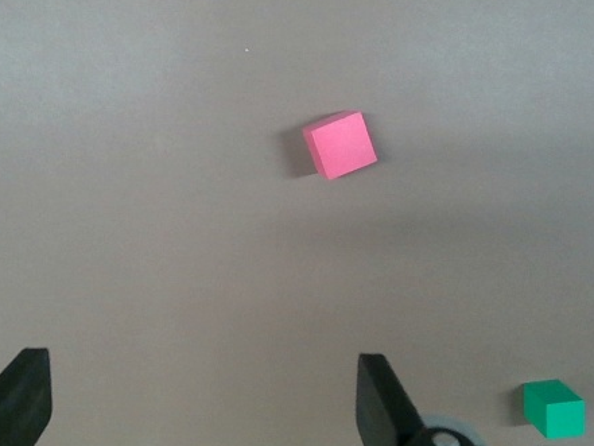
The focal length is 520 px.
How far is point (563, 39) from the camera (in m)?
0.627
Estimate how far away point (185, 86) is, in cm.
62.1
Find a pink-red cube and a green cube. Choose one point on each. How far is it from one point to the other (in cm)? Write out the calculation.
Pink-red cube: at (338, 139), depth ≈ 57.7 cm
Green cube: at (554, 408), depth ≈ 65.6 cm
Difference in the image plane ≈ 44.3 cm
Depth difference = 65.6 − 57.7 = 7.9 cm
Total distance = √(difference in the image plane² + depth difference²) = √(44.3² + 7.9²) = 45.0 cm
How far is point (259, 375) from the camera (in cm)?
68.5
